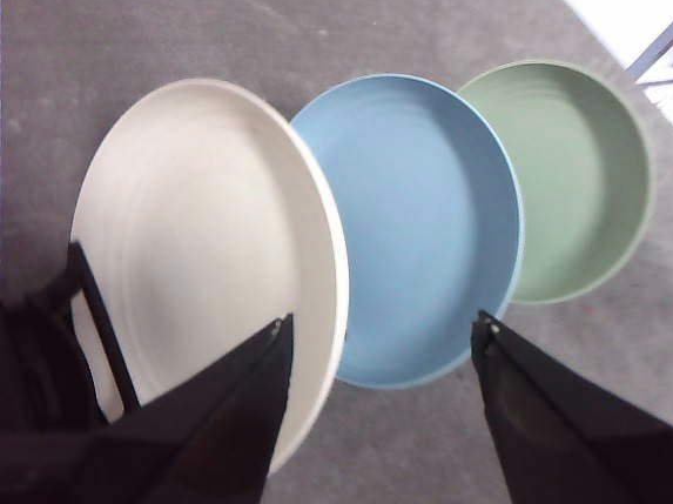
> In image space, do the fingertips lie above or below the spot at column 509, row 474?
Above.
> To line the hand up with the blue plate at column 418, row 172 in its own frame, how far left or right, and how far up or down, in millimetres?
22 millimetres right / 21 millimetres down.
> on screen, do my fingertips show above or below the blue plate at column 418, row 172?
Below.
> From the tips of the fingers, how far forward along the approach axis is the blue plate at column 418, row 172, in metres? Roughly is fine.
0.23 metres.
